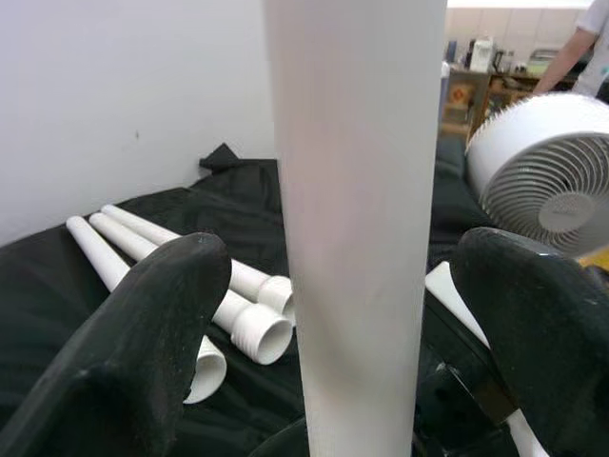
Estimate depth: point 402,15.
6.1 centimeters

Is it point 299,99 or point 211,262 that's closer to the camera?
point 299,99

Point 538,431 is it farther from camera than point 253,436? Answer yes or no.
no

